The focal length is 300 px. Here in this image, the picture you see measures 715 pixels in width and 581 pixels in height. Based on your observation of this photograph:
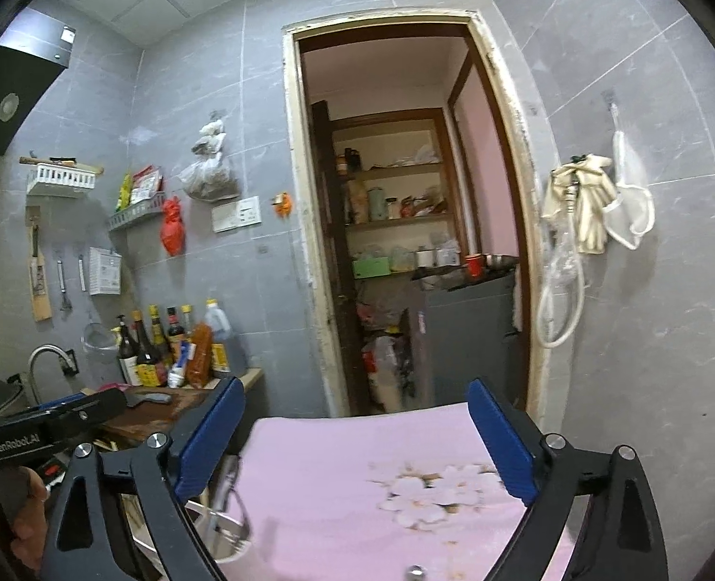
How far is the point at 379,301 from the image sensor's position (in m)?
2.113

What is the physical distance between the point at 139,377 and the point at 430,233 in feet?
6.433

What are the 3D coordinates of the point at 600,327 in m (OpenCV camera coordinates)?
(0.702, 0.099, 0.630)

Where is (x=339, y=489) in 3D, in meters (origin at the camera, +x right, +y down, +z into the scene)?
(-0.026, 0.292, 0.362)

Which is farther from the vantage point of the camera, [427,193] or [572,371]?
[427,193]

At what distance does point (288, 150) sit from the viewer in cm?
81.5

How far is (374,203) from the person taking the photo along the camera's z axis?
2.062 meters

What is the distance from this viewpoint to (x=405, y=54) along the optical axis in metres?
1.401

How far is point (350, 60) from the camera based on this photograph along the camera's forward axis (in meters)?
1.438

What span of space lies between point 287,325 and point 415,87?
2016 millimetres

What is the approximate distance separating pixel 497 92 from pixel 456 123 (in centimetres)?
111.0

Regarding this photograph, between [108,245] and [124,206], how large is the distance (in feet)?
0.538

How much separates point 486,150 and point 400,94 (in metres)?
0.939

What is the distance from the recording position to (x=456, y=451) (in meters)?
0.408

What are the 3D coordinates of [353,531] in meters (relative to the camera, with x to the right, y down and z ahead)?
(-0.003, 0.301, 0.277)

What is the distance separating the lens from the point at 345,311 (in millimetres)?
1625

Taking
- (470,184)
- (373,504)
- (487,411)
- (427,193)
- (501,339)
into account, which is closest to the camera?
(487,411)

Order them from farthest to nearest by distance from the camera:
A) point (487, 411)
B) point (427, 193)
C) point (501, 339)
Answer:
point (427, 193), point (501, 339), point (487, 411)

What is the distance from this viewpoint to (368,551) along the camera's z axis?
0.241 metres

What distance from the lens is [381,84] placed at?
1.797 meters

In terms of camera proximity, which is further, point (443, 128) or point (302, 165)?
point (443, 128)

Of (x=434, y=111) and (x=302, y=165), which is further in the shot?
(x=434, y=111)

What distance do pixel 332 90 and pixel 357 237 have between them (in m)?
1.170
